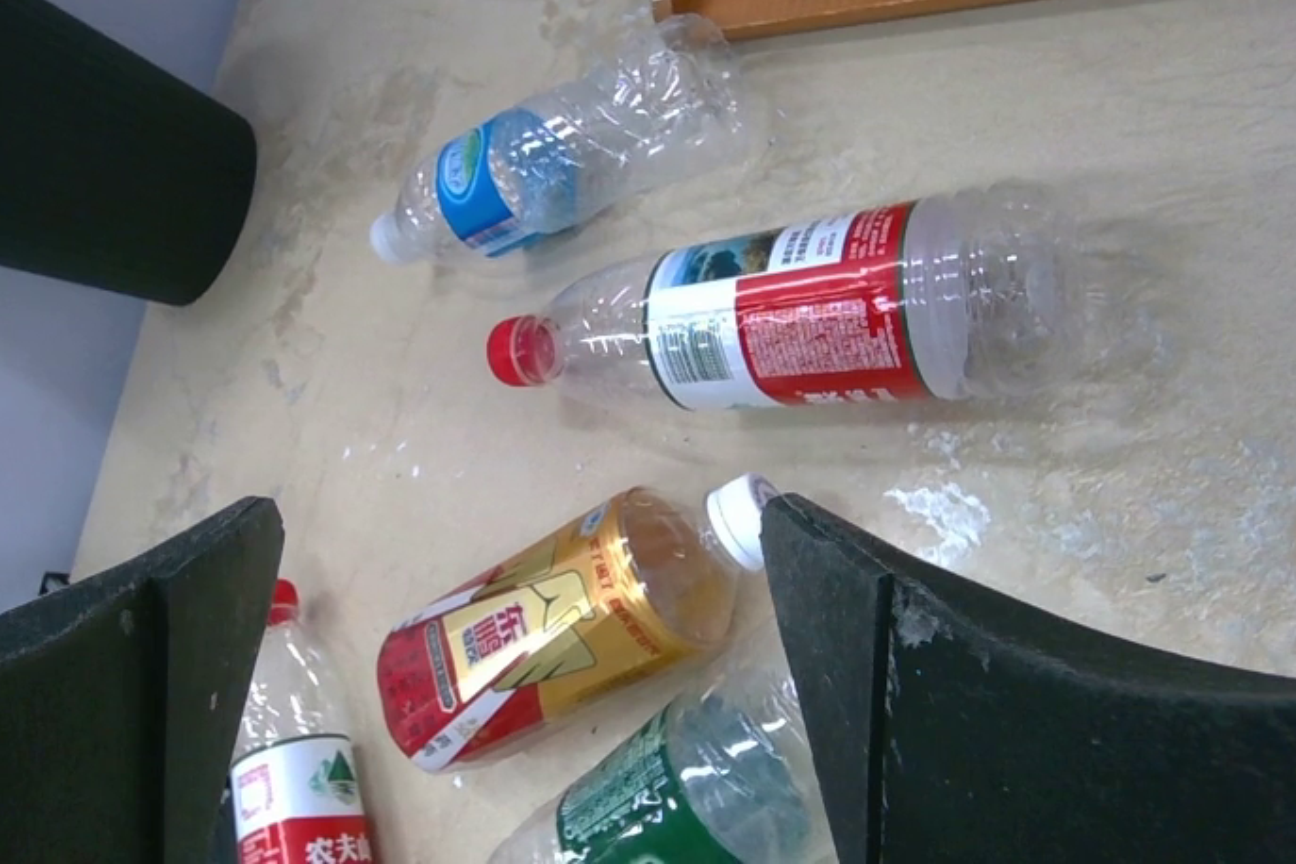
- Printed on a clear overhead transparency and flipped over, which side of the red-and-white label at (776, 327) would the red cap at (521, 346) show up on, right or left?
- Right.
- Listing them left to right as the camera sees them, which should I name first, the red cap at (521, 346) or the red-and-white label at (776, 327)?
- The red cap.
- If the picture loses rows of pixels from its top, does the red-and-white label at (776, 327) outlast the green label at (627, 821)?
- No.
